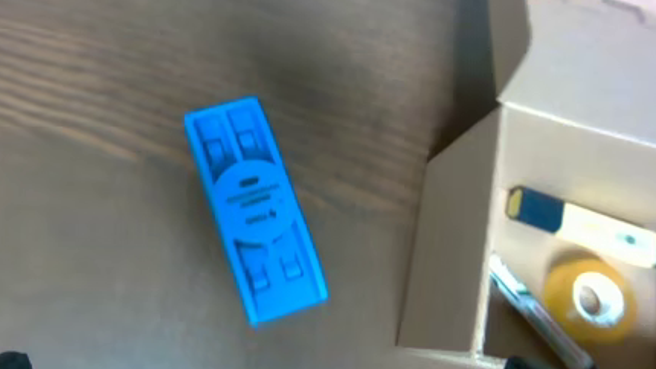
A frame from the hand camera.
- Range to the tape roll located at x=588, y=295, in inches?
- About 13.2 in from the camera.
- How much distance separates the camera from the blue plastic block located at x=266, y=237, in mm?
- The camera is 305 mm from the blue plastic block located at x=266, y=237.
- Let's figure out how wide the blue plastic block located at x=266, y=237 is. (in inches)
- About 2.0 in.
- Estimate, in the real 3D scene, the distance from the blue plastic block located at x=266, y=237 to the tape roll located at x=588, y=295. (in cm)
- Roughly 22.5 cm.
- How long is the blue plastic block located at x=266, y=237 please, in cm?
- It comes to about 14.1 cm.
